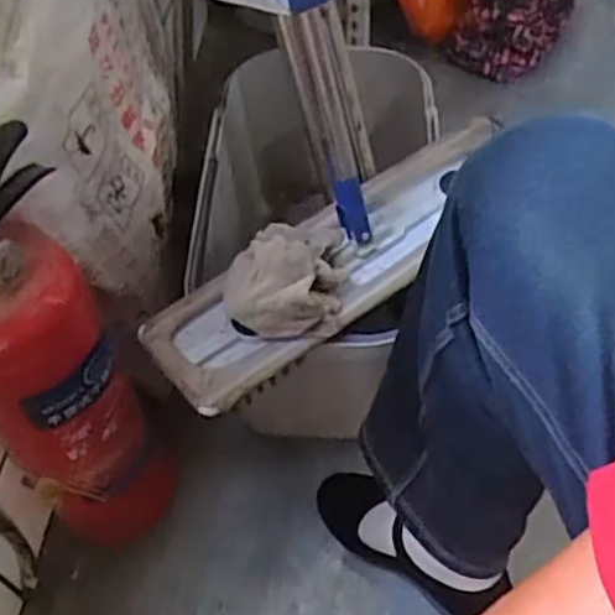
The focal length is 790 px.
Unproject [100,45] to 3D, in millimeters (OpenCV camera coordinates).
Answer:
(-179, -227, 706)

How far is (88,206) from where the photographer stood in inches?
28.26

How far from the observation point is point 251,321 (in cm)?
69.2

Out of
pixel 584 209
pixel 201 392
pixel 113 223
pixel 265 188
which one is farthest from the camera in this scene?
pixel 265 188

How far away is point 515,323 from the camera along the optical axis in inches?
18.12

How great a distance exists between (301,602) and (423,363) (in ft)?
1.333

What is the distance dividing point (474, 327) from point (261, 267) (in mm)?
251

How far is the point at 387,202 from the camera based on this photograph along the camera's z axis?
811 millimetres

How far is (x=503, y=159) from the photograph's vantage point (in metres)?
0.470

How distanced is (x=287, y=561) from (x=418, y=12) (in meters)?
0.903

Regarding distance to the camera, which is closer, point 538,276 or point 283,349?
point 538,276

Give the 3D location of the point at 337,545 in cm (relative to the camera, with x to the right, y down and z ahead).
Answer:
(3.3, 26.6, 86.9)

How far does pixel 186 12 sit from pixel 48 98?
0.924 ft

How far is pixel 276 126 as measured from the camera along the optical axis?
1064 mm

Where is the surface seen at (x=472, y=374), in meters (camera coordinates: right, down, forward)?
(0.107, 0.044, 0.510)

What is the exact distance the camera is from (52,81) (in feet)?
2.126

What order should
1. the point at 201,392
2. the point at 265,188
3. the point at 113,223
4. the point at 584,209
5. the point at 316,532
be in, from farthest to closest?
the point at 265,188 > the point at 316,532 > the point at 113,223 > the point at 201,392 > the point at 584,209

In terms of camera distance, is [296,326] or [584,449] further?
[296,326]

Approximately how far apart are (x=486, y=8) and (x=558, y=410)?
0.948m

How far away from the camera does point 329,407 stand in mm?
886

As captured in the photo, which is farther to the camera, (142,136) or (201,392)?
(142,136)

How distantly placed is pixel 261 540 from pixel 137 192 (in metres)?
0.394

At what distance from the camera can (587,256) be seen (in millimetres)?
420
